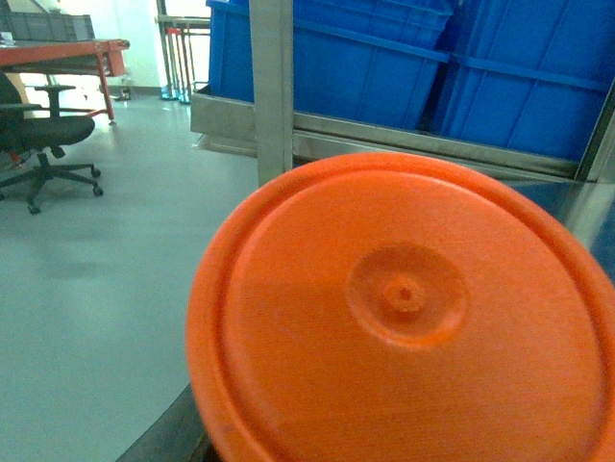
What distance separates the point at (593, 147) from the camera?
Around 717mm.
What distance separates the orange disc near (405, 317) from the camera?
Around 73mm.
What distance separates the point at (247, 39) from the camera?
Around 720mm.
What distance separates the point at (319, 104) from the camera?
Around 804mm.
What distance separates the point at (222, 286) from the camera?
Around 75mm.
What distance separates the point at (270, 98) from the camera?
Around 653mm.
